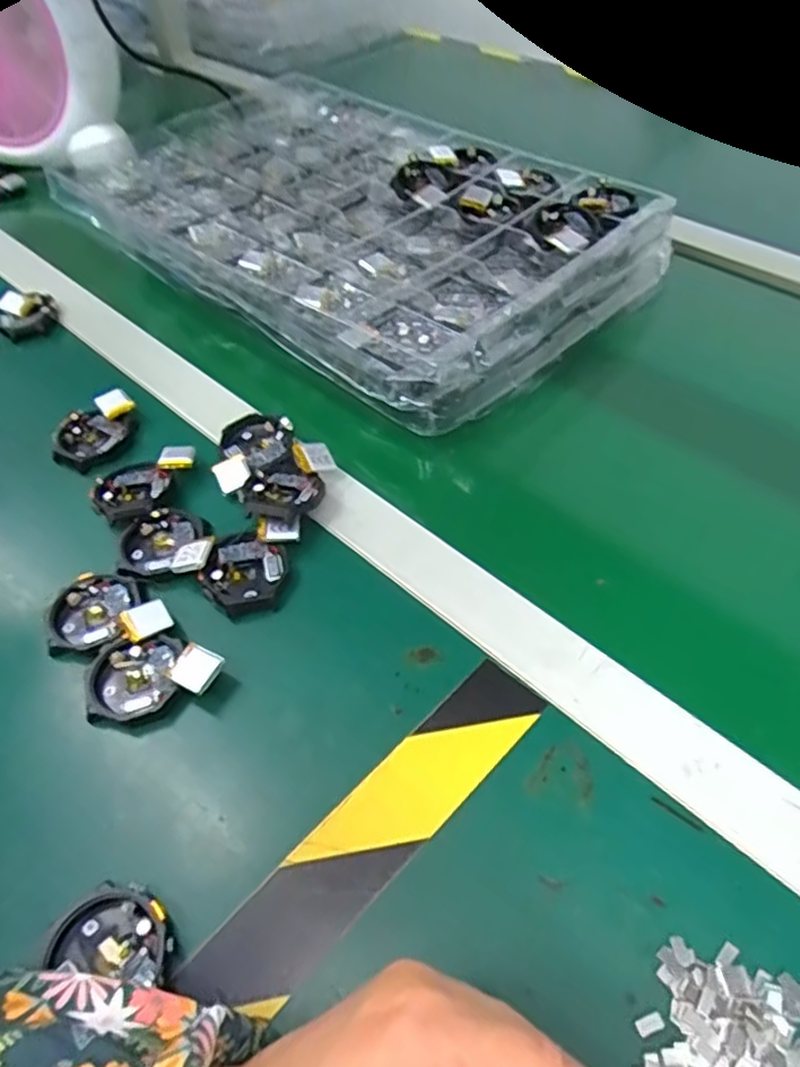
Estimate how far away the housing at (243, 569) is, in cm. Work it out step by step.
Endpoints: (265, 542), (228, 616)
Real size ≈ 4.7 cm
Size in the image = √((265 - 228)² + (616 - 542)²) = 83 px
Focal length ≈ 680 px
Distance from the camera = focal length · real size / size in the image = 680 · 4.7 / 83 = 38.5 cm
